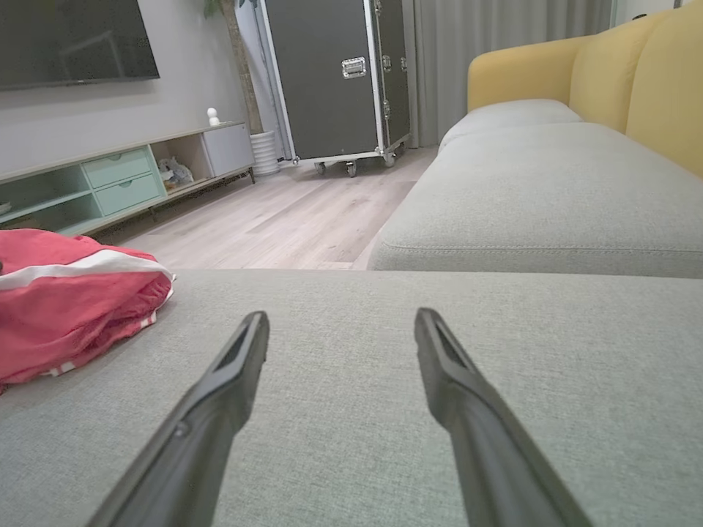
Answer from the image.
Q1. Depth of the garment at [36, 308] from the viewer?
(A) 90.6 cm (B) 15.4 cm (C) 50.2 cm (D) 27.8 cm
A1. (D)

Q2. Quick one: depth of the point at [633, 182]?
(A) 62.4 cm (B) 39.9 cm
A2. (A)

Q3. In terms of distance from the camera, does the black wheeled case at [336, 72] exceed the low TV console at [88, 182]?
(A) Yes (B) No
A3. (A)

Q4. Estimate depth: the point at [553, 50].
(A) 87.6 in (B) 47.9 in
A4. (A)

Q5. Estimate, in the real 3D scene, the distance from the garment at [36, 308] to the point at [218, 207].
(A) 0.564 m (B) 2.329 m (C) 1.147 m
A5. (B)

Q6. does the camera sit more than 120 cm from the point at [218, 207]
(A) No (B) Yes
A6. (B)

